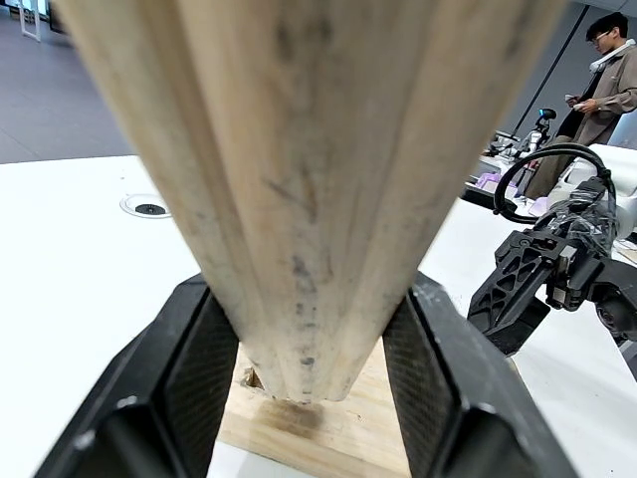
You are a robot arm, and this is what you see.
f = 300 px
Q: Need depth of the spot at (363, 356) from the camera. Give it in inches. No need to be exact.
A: It's about 4 inches away.
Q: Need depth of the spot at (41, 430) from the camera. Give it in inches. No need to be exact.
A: It's about 6 inches away.
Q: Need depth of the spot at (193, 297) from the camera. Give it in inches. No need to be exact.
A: It's about 3 inches away.
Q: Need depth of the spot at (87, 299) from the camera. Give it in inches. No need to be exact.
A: It's about 9 inches away.
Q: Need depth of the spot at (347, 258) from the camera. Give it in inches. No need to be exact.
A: It's about 2 inches away.
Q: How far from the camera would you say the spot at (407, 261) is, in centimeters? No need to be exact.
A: Maybe 6 centimeters.
